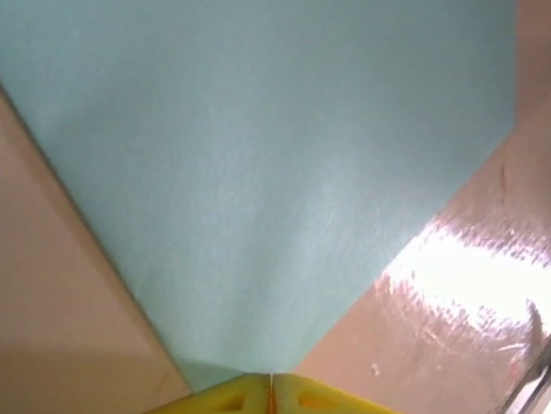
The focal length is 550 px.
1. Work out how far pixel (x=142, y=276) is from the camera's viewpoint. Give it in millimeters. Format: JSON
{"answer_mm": 67}
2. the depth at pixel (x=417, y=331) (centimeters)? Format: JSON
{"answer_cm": 13.5}
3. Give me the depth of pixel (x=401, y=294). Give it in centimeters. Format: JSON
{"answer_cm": 12.2}
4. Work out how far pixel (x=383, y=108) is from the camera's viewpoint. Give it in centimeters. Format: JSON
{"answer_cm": 9.2}
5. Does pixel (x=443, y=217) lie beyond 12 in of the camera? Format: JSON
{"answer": false}
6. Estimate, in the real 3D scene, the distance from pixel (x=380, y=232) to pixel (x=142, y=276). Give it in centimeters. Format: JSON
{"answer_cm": 5.4}
